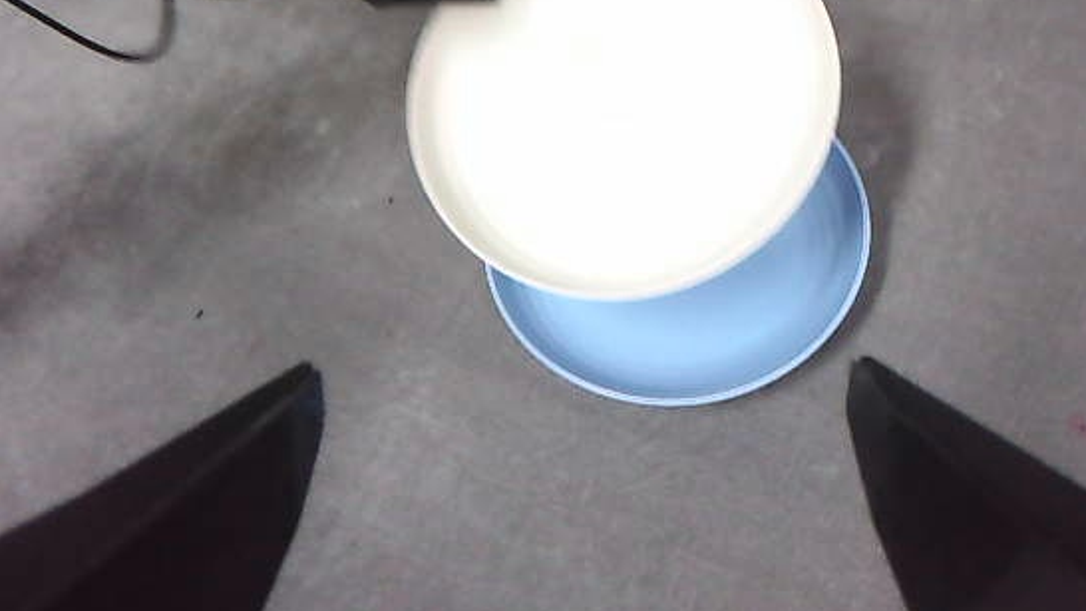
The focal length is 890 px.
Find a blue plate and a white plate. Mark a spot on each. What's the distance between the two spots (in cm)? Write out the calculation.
Blue plate: at (728, 317), depth ≈ 45.2 cm
White plate: at (625, 90), depth ≈ 41.6 cm
Difference in the image plane ≈ 12.3 cm
Depth difference = 45.2 − 41.6 = 3.6 cm
Distance = √(difference in the image plane² + depth difference²) = √(12.3² + 3.6²) = 12.8 cm
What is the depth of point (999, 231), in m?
0.459
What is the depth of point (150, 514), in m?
0.083
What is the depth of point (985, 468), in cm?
9.0
